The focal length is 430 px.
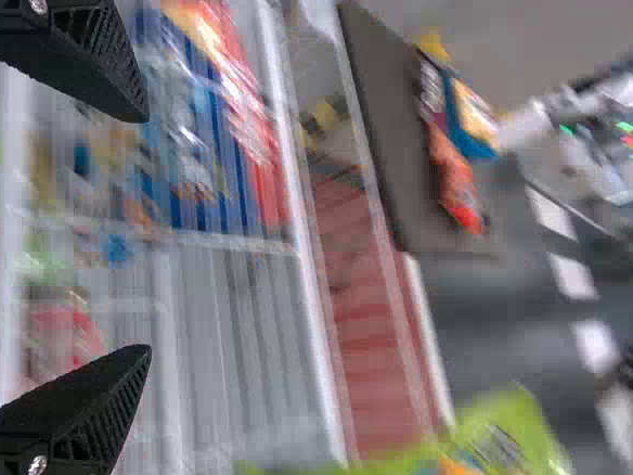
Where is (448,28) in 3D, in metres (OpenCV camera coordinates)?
(0.489, -0.779, 1.563)

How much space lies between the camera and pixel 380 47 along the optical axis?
1.268 m

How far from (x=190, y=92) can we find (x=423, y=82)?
102.5cm

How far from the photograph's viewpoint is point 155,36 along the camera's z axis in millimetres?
445

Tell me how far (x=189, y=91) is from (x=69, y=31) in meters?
0.351

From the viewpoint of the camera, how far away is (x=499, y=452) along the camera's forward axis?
283 millimetres

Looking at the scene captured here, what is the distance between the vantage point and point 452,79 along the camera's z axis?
1.377m

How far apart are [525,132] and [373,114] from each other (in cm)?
155.7

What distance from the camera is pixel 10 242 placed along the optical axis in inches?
9.90

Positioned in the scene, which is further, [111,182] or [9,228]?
[111,182]

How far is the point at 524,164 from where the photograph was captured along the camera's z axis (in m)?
5.574

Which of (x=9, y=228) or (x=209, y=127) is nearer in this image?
(x=9, y=228)

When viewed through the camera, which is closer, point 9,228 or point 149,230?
point 9,228

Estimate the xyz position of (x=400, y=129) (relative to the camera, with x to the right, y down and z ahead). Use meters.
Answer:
(0.230, -0.297, 1.167)

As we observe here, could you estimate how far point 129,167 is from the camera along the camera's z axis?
1.444 feet

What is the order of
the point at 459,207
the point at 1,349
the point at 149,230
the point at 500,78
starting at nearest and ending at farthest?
the point at 1,349, the point at 149,230, the point at 459,207, the point at 500,78

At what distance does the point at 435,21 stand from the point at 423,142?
629mm

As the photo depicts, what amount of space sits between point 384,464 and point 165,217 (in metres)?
0.300

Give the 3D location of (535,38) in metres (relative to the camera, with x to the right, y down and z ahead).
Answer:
(0.831, -0.756, 1.584)

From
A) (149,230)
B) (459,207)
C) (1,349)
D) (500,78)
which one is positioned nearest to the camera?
(1,349)

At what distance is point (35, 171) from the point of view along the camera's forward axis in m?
0.498

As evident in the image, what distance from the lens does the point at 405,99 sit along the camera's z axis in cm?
126.3

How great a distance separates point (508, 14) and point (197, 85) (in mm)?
1457
